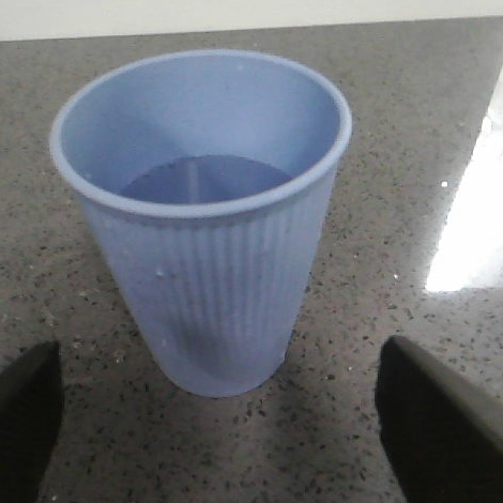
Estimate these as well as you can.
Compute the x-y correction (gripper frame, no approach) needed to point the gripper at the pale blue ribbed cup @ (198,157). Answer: Move the gripper 0.9 cm left and 3.1 cm up.
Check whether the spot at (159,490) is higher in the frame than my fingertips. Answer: No.
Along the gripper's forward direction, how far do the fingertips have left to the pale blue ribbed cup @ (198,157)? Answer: 8.5 cm in the pointing direction.
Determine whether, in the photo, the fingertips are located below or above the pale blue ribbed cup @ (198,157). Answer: In the photo, the fingertips are below the pale blue ribbed cup @ (198,157).
